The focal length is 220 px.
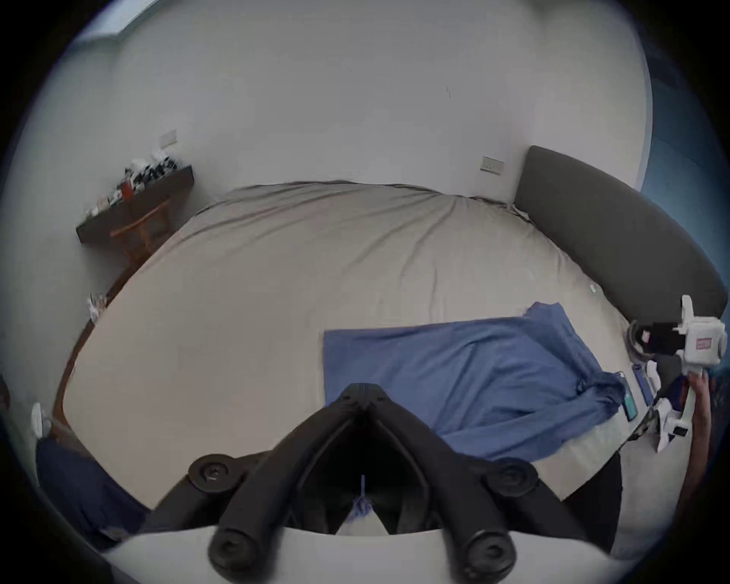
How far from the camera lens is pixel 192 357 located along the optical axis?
1.084 feet

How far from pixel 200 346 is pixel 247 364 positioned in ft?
0.41

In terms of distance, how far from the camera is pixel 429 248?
66.9 cm

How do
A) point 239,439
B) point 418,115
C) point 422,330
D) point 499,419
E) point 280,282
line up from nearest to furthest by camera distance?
point 239,439, point 499,419, point 422,330, point 280,282, point 418,115

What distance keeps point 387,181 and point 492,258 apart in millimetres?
843

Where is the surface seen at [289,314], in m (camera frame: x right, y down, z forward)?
(-0.158, 0.046, 0.436)

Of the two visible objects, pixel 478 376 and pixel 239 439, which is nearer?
pixel 239 439

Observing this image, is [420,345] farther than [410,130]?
No

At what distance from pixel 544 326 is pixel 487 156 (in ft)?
3.96

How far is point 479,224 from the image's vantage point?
895mm

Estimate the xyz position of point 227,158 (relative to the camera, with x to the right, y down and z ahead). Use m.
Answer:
(-0.863, -0.846, 1.007)

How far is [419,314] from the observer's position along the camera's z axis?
46.0 cm

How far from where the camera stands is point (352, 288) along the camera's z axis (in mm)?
506

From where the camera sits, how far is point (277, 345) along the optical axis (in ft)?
1.24

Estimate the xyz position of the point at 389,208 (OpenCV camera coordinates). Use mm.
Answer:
(109, -374, 908)

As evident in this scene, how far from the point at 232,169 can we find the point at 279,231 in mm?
869

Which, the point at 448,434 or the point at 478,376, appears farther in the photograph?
the point at 478,376

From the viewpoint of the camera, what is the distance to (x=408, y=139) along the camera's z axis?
1.03 meters

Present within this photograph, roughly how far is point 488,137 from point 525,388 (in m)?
1.41

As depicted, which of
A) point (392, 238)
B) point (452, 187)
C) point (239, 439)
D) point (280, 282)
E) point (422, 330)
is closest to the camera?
point (239, 439)

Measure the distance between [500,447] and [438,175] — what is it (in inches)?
54.47

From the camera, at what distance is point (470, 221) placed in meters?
0.91

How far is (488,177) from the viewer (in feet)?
3.83
